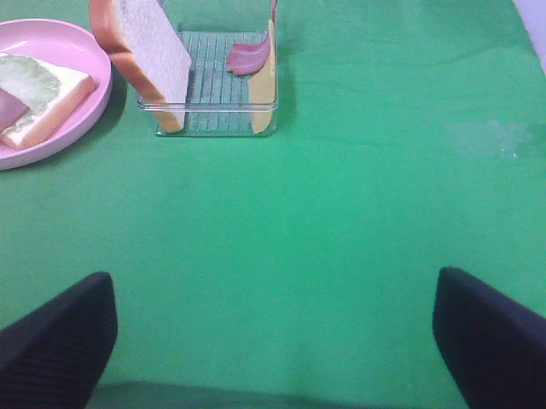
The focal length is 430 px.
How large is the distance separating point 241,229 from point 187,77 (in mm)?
194

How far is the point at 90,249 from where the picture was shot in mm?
355

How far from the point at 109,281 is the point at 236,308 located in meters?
0.23

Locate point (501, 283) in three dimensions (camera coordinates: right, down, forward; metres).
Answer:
(0.183, 0.075, 0.346)

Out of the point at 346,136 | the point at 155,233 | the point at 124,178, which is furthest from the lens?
the point at 346,136

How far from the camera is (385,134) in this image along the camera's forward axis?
0.43 meters

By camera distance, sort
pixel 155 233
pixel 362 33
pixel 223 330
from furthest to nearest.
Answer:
pixel 362 33 → pixel 155 233 → pixel 223 330

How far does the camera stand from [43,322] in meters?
0.09

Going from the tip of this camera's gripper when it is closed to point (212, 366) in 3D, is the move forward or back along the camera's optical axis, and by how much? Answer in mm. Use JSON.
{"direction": "forward", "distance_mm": 187}

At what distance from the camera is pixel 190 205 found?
38.0 cm

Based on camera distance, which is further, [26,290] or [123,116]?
[123,116]

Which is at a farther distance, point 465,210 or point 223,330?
point 465,210

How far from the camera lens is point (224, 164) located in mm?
405

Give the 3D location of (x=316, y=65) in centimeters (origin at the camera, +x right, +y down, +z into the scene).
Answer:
(5.0, -14.2, 48.8)

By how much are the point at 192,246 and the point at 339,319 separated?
0.13 m

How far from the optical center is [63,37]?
0.48m

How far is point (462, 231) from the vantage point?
372 mm

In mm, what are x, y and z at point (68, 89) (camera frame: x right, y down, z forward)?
(-204, -100, 431)

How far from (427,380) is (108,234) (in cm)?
27.3

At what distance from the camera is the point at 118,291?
336 mm

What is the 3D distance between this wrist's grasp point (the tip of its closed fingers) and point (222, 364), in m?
0.21

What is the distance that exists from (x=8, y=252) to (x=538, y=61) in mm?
577

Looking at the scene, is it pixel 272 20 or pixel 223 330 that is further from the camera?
pixel 272 20

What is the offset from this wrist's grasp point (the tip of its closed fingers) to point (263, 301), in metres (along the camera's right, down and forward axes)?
(-0.008, 0.056, 0.213)

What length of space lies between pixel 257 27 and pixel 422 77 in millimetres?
206

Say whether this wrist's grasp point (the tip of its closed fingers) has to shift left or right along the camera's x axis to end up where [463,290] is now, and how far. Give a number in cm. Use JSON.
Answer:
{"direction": "right", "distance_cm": 4.6}

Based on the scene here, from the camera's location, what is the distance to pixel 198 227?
1.207ft
